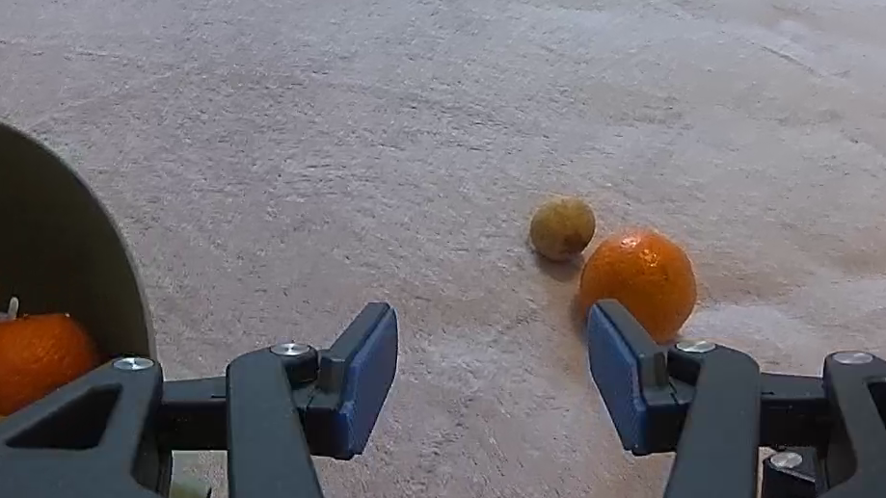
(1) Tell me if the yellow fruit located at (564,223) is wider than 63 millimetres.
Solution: Nope
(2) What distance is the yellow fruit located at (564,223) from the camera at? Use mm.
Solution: It's roughly 300 millimetres from the lens.
